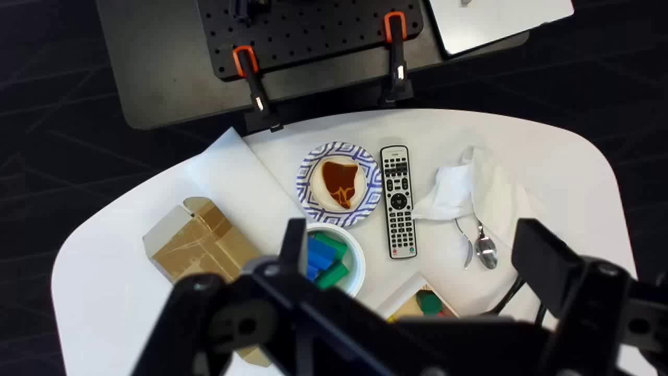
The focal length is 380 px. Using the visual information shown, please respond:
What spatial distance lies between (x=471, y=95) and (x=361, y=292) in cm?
107.1

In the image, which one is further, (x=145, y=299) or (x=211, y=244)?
(x=145, y=299)

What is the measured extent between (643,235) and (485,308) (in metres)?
1.269

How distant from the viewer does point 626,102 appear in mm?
1516

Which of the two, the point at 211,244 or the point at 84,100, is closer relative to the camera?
the point at 211,244

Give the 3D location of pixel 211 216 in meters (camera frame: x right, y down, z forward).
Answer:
(-0.214, 0.047, 0.650)

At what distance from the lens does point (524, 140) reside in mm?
719

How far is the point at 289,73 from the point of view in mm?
553

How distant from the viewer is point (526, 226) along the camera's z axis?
0.489ft

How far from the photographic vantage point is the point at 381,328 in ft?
0.277

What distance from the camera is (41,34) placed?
1438mm

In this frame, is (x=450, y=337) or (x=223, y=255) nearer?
(x=450, y=337)

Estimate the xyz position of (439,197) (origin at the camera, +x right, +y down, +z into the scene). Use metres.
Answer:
(0.191, 0.016, 0.713)

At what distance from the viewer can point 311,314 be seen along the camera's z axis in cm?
8.9

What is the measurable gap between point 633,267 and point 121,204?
3.206ft

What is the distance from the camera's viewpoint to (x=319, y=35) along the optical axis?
0.538 meters

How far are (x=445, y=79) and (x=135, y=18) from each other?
1.198m

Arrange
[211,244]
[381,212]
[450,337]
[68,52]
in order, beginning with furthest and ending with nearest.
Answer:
1. [68,52]
2. [381,212]
3. [211,244]
4. [450,337]

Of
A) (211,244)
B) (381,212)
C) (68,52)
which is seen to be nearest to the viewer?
(211,244)

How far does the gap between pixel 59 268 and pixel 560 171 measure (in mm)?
950

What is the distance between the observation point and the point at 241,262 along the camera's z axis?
64.6cm

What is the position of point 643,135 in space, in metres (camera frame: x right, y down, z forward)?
(1.223, -0.213, 1.529)

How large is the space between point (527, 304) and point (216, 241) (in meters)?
0.591
